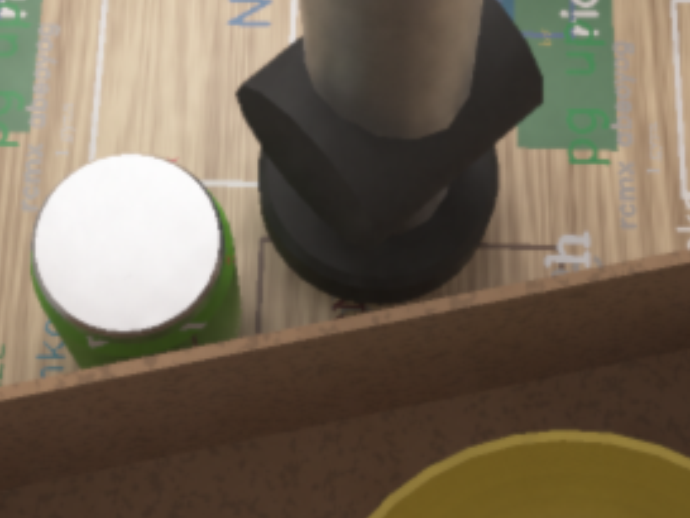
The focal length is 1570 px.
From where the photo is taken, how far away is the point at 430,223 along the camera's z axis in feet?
2.18

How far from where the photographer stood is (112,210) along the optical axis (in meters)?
0.58

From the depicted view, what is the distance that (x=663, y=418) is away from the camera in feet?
2.22

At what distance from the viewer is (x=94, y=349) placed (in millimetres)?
584

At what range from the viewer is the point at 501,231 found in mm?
700

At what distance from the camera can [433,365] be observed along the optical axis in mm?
597

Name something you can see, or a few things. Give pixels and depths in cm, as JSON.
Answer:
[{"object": "jar", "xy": [135, 261], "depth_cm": 57.4}]

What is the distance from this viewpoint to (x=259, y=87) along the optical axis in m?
0.56

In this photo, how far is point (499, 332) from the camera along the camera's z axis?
564mm
